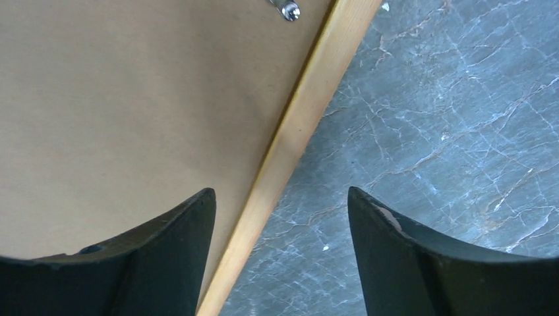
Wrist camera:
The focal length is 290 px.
Input: Tell me the distance from the viewpoint to point (x=530, y=31). I need it in cm. Format: JSON
Output: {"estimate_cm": 12.4}
Input: Where along the depth axis is point (x=305, y=112), counting from the camera (cm)? Format: JSON
Output: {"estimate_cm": 13.6}
Input: What is the depth separation between point (x=387, y=92) and point (x=377, y=172), the farther of the two (cm)? Format: JSON
Output: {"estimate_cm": 2.4}
Input: What's the range from the camera to point (x=457, y=206) (cm)? Format: JSON
Output: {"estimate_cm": 17.5}
Input: Distance, point (x=22, y=201) to point (x=387, y=92) (cm)? Format: JSON
Output: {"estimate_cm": 24.7}
Input: Which object has the greater depth, point (x=22, y=201) or point (x=121, y=303)? Format: JSON
Output: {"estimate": "point (x=22, y=201)"}
Input: How far does point (x=121, y=303) sit from point (x=530, y=31) (cm)? Format: JSON
Output: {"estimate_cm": 18.0}
